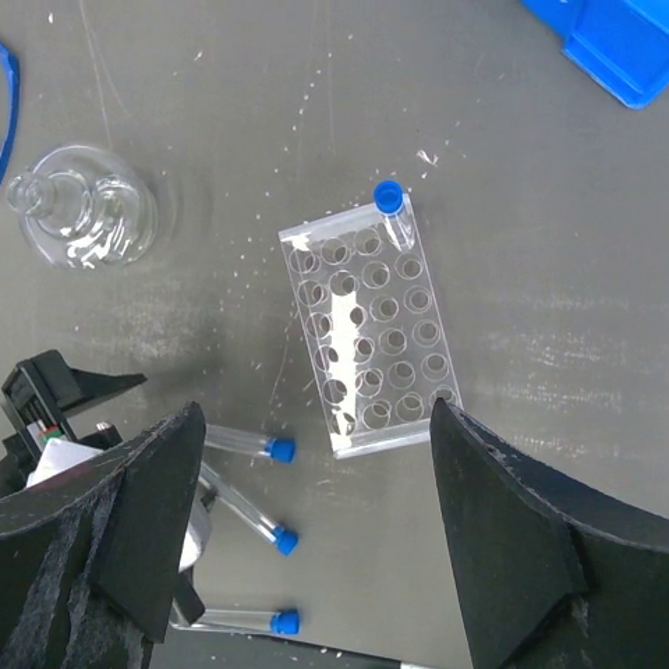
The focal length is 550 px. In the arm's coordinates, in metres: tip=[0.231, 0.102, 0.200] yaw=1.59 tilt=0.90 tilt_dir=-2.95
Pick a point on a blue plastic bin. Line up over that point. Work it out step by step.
Blue plastic bin: pixel (632, 45)
Going straight down, the gripper lands at: (385, 374)
Error right in the image: about 0.122 m
Error up in the image: about 0.162 m
Image right, in the arm's axes = (cos(yaw), sin(yaw)) = (cos(1.59), sin(1.59)) = (-0.019, 1.000)
Image up, in the arm's axes = (-sin(yaw), cos(yaw)) = (-1.000, -0.019)
Move = error right * image right + error up * image up = 0.122 * (-0.019, 1.000) + 0.162 * (-1.000, -0.019) = (-0.164, 0.119) m
New position = tip + move = (0.231, 0.102) + (-0.164, 0.119) = (0.067, 0.221) m
Distance to move = sqrt((-0.164)^2 + 0.119^2) = 0.203 m
Lined up already (within 0.02 m)? 0.203 >= 0.02, so no
